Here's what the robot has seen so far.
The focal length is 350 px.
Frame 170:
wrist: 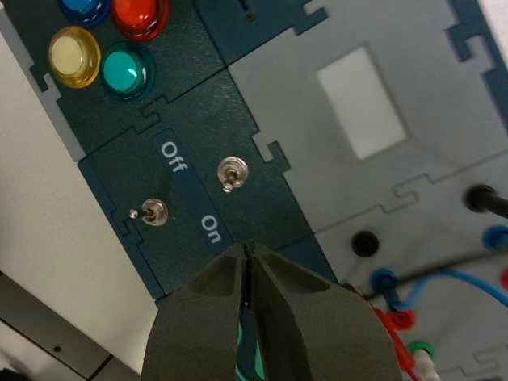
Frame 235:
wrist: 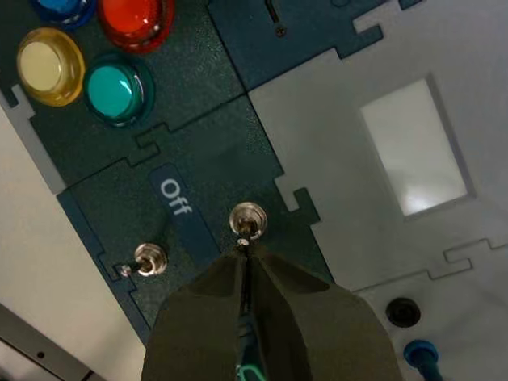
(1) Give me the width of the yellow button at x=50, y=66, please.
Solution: approximately 29 mm
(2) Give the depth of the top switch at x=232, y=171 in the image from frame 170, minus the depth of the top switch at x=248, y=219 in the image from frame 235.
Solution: 34 mm
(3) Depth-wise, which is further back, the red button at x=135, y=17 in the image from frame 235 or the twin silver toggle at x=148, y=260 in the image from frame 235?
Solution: the twin silver toggle
